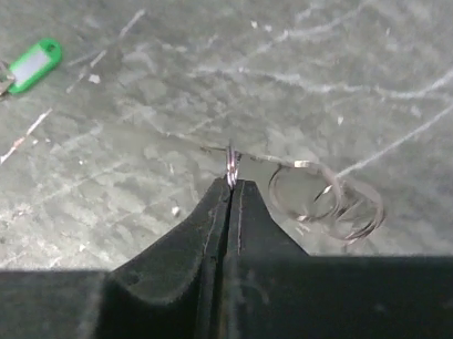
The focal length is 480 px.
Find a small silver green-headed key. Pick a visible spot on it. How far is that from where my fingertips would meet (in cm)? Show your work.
Where the fingertips would meet: pixel (235, 191), depth ≈ 14.9 cm
Small silver green-headed key: pixel (35, 63), depth ≈ 34.3 cm
Forward = object depth - fingertip depth = 34.3 - 14.9 = 19.4 cm
Right of the fingertips ≈ -15.1 cm
Down from the fingertips ≈ -6.7 cm
Total distance = sqrt(forward^2 + right^2 + down^2) = sqrt(19.4^2 + (-15.1)^2 + (-6.7)^2) = 25.5 cm
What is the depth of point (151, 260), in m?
0.085
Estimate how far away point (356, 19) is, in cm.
35.2
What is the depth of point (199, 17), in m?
0.352
